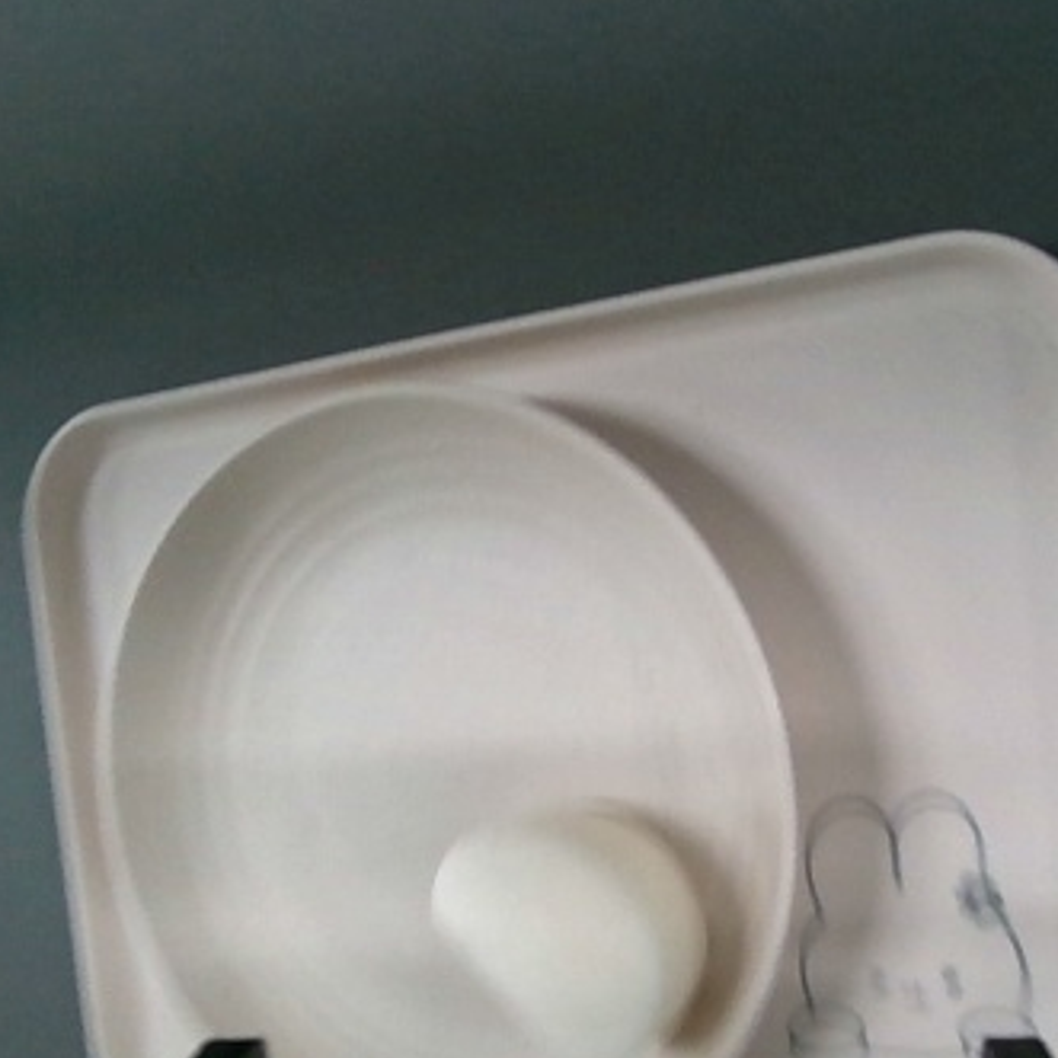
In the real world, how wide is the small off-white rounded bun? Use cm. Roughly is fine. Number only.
5
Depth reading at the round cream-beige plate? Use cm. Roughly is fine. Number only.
33
